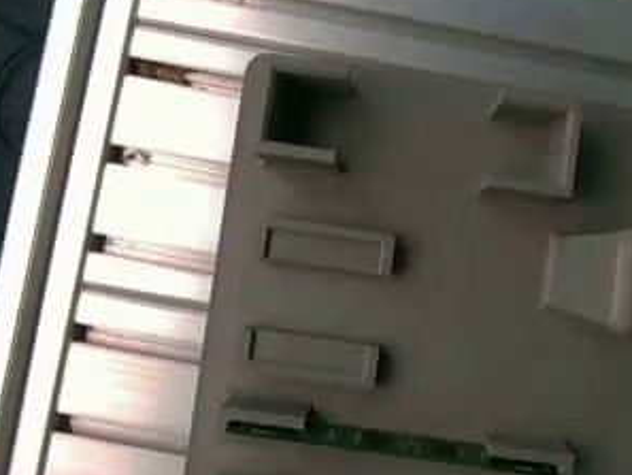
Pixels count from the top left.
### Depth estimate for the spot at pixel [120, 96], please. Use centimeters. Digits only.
38.4

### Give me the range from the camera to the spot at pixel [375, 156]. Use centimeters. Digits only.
36.4

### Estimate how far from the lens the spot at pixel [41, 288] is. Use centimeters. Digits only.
39.1

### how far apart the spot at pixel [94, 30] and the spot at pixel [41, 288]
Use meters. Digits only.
0.118

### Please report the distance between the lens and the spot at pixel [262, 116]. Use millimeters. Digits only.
330

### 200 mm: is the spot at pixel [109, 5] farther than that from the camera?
Yes

